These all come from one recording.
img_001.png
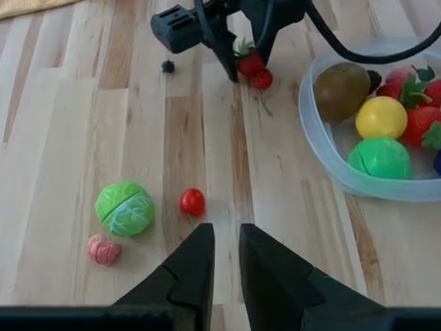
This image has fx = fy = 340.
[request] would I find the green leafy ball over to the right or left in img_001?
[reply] left
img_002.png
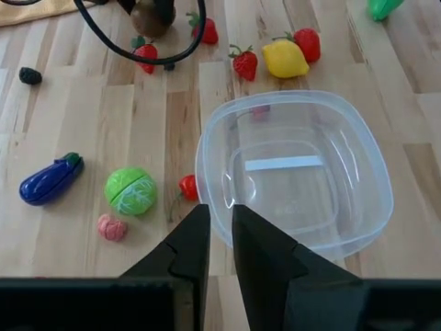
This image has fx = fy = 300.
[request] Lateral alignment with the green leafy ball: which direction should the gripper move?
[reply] left
